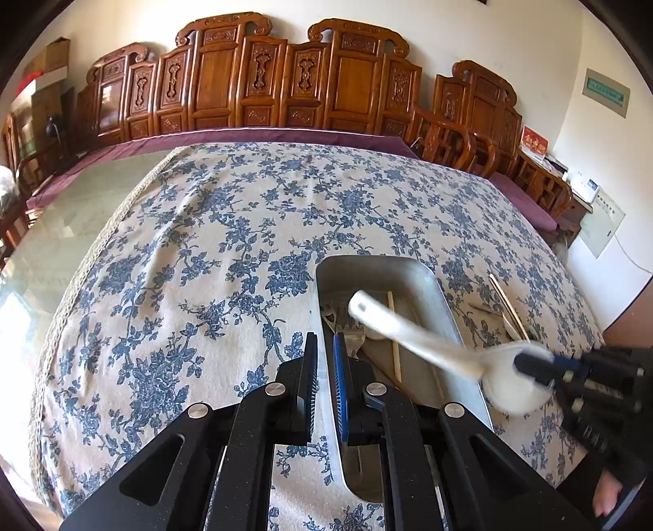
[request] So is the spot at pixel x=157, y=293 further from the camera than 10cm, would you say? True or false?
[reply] true
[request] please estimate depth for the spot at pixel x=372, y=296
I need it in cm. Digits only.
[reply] 27.5
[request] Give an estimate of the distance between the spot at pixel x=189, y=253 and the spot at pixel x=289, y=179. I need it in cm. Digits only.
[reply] 24.4
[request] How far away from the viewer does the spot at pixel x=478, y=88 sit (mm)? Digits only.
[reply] 952
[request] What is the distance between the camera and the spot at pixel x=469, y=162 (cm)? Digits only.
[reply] 71.8
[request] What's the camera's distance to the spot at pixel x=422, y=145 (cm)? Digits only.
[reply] 101.0
